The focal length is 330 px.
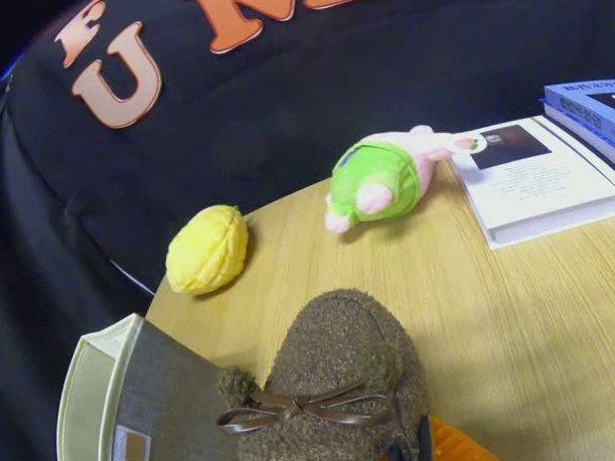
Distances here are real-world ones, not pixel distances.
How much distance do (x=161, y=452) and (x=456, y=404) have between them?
26.1 cm

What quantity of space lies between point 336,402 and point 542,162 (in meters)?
0.406

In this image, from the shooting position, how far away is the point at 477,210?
0.335 metres

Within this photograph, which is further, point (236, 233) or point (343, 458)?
point (236, 233)

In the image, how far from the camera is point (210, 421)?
0.857ft

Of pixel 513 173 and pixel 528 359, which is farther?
pixel 513 173

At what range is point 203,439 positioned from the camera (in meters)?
0.240

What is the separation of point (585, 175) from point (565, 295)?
7.20 inches

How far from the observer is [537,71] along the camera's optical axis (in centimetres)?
47.3

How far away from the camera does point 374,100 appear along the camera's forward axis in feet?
2.001

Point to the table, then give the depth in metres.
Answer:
[614, 331], 0.172 metres

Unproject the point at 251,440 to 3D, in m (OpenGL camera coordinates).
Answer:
(-0.031, -0.093, -0.108)

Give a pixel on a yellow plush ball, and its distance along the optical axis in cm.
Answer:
(207, 250), 51.3 cm

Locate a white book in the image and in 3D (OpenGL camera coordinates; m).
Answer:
[539,185], at (0.257, 0.071, -0.310)

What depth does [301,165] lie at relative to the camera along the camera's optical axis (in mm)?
741

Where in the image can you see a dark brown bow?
(291,407)

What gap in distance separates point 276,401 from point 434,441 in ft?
0.222

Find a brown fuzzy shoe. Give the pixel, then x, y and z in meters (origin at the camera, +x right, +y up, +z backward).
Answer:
(337, 381), at (0.010, -0.073, -0.127)

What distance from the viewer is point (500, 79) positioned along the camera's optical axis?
1.682 feet

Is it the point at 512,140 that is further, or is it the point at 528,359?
the point at 512,140

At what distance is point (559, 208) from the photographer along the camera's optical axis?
0.271 meters

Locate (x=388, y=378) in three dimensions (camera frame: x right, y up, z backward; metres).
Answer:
(0.031, -0.072, -0.123)
